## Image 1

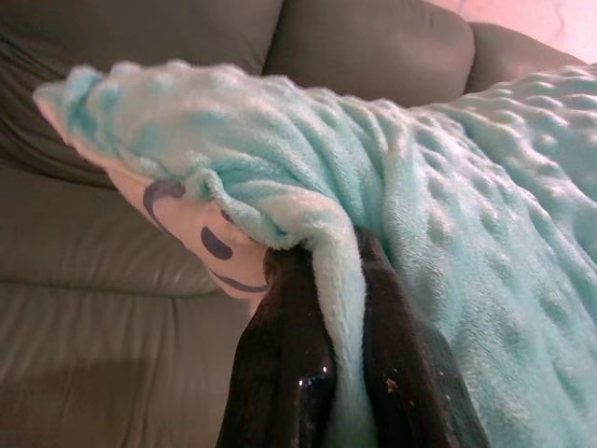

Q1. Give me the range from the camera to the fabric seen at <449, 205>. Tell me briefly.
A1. Somewhere near 11.7cm.

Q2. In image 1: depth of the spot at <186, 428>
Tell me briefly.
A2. I'd say 48.4cm.

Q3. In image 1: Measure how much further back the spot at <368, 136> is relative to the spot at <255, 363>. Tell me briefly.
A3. 6.6cm behind.

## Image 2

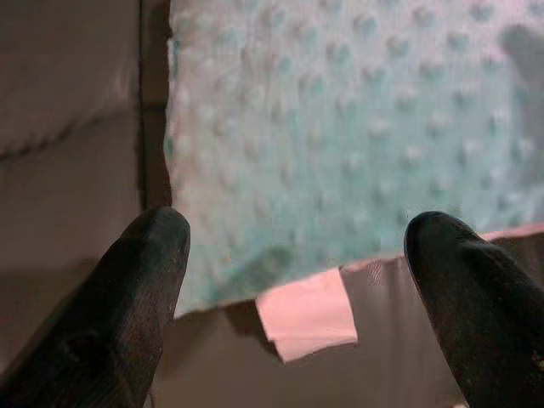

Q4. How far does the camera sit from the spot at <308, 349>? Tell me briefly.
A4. About 21.5cm.

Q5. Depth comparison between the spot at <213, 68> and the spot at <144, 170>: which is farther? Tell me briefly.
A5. The spot at <144, 170>, by depth.

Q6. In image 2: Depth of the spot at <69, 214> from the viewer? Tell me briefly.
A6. The spot at <69, 214> sits about 24.4cm away.

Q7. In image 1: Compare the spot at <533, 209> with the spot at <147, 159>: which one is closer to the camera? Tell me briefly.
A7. The spot at <147, 159> is closer to the camera.

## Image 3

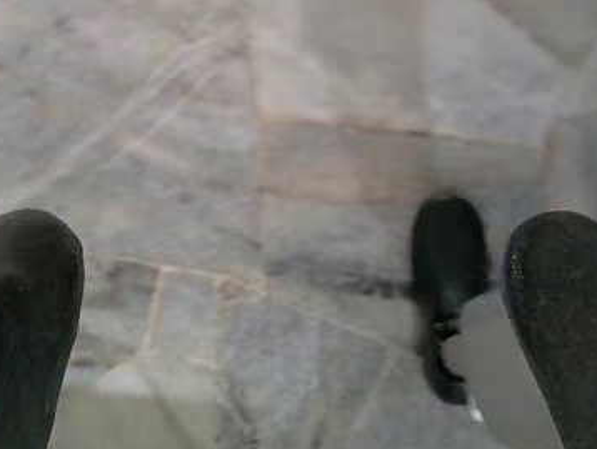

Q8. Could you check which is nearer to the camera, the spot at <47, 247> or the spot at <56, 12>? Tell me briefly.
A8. It looks like the spot at <47, 247> is nearer.

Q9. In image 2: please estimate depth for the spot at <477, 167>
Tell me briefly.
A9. 17.1cm.

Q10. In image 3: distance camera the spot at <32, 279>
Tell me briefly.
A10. Somewhere near 7.7cm.

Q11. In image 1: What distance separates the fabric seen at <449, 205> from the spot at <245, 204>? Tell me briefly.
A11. Somewhere around 6.4cm.

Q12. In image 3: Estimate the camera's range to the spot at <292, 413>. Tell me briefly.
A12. Depth: 70.2cm.

